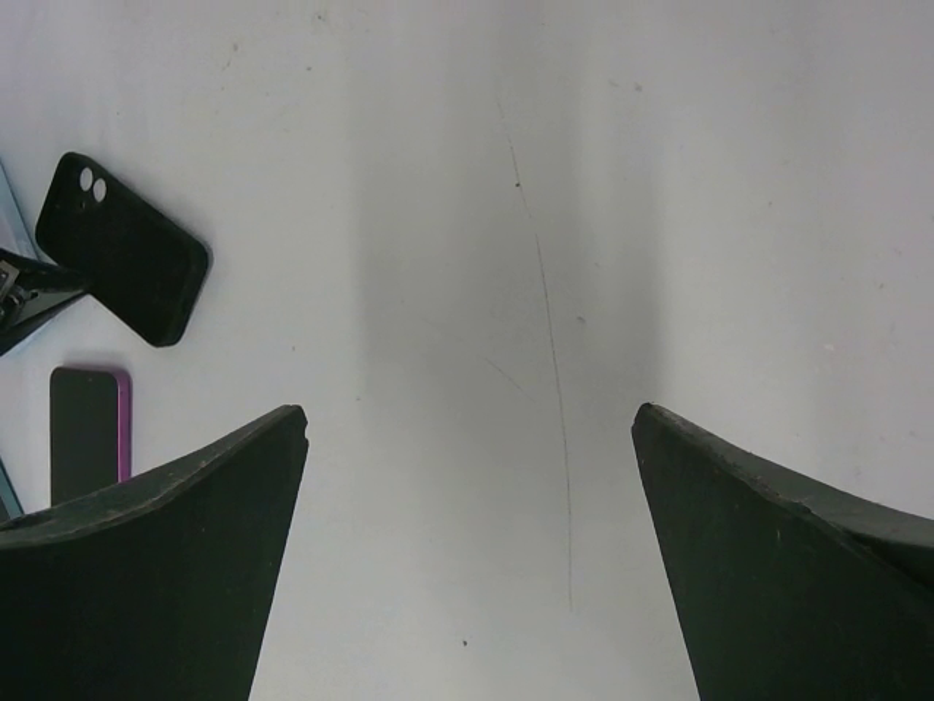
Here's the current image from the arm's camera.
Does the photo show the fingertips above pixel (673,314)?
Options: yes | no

no

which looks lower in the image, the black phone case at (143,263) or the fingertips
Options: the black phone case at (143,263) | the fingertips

the fingertips

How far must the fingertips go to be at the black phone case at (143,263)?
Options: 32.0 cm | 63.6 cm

32.0 cm

